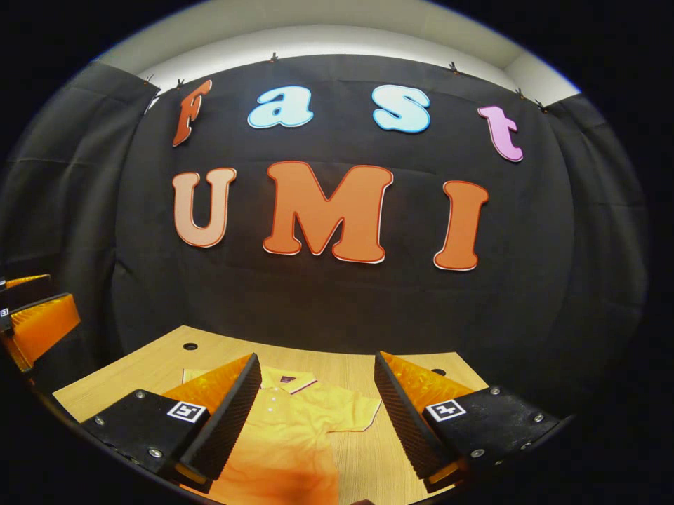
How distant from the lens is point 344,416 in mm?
367

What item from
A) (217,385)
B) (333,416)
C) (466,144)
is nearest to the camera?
(217,385)

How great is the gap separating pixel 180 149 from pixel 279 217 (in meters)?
0.57

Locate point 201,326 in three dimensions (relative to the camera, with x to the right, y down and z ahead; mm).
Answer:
(-518, 327, 714)

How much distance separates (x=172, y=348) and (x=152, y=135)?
0.93 m

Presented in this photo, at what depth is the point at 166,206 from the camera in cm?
65.7

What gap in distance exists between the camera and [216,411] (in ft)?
0.20

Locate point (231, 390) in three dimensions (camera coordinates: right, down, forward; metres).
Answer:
(-0.051, 0.080, 0.084)

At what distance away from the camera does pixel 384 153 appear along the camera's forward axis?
62.1 centimetres

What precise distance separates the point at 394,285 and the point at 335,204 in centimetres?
31.9

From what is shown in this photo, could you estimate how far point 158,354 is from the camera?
0.43 m

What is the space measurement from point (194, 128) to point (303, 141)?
488mm

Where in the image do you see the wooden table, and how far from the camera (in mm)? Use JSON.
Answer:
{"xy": [158, 372], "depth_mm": 359}

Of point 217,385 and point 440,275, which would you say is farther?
point 440,275

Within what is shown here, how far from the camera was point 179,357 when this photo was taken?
1.523ft

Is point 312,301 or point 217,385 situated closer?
point 217,385

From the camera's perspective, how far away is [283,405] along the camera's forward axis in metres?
0.37

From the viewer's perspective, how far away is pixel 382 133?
62.0 centimetres
